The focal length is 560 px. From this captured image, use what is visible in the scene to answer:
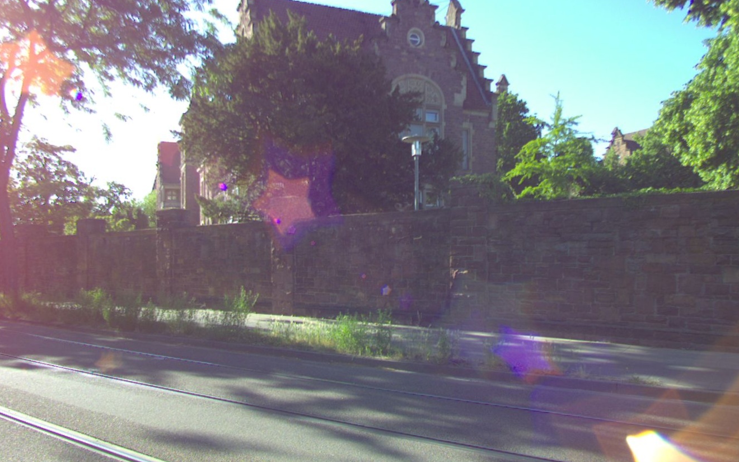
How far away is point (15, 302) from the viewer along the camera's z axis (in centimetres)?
1478

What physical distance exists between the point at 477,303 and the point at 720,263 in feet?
12.3

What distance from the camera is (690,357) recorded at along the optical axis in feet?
25.6

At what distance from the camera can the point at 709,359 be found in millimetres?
7679

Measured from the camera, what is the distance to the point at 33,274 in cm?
2090

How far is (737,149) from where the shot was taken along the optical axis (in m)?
15.0

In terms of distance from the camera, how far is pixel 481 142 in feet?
126

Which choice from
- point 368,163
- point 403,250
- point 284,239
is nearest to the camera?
point 403,250

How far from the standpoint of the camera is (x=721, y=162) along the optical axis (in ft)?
50.3

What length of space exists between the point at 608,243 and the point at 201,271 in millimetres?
10266

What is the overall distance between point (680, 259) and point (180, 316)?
8.89 m

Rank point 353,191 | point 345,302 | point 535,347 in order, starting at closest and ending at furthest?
point 535,347, point 345,302, point 353,191

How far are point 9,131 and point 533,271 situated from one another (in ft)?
43.9

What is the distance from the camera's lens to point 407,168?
19.6 metres

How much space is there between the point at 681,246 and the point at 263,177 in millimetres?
16658

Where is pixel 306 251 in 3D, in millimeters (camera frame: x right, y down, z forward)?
(-1483, 471, 12966)

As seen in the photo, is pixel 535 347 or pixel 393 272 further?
pixel 393 272

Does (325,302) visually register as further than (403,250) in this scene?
Yes

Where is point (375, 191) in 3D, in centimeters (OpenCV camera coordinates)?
(17, -127, 1852)

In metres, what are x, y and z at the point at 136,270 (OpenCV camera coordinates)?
(-7.25, 1.19, 16.90)

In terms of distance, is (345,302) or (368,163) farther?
(368,163)

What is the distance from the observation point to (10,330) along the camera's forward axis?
488 inches

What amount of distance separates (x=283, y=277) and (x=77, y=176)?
37331 millimetres
